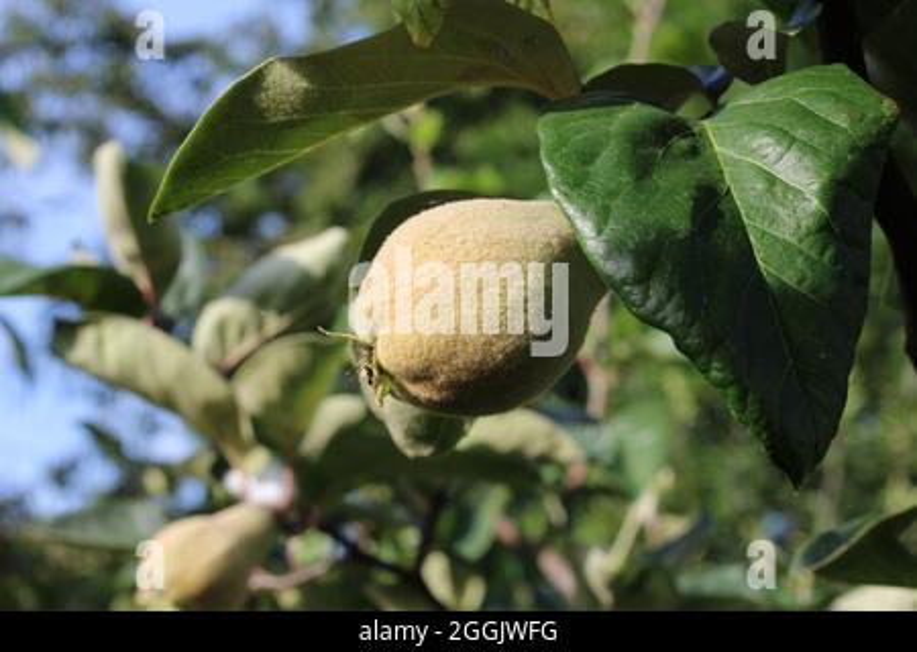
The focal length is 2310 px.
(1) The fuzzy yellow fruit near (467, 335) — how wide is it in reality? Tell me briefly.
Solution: To fit around the fuzzy yellow fruit near (467, 335), the fingers should spread 58mm.
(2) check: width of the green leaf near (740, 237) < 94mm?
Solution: yes
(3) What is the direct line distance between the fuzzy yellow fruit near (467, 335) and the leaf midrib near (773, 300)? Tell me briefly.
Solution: The fuzzy yellow fruit near (467, 335) and the leaf midrib near (773, 300) are 77mm apart.
